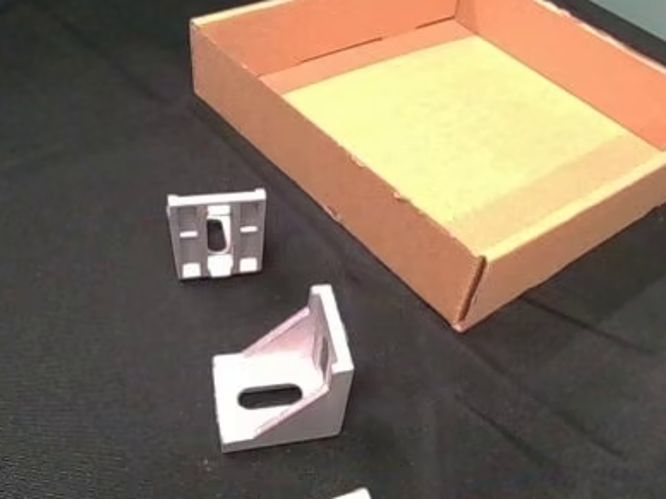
Seen from the camera, point (627, 314) lies at a depth of 11 inches.
Looking through the camera, point (347, 249) is about 12 inches away.
The distance from point (471, 11) to the box located at (363, 186) is 9 inches.
